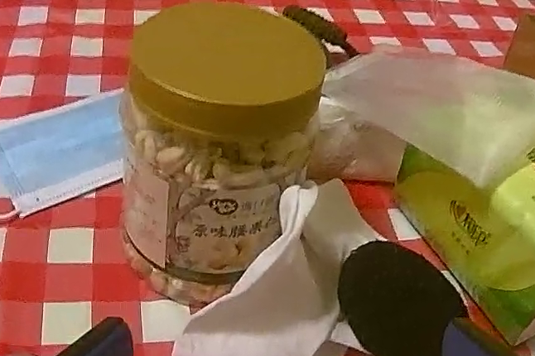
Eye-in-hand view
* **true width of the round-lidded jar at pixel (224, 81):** 9 cm.
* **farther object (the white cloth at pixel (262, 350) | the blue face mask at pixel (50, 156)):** The blue face mask.
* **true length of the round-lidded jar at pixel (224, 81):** 16 cm.
